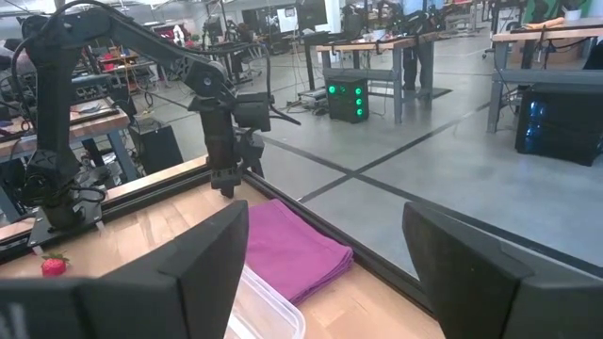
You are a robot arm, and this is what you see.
Right now, the purple cloth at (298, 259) is 356 mm from the gripper tips.
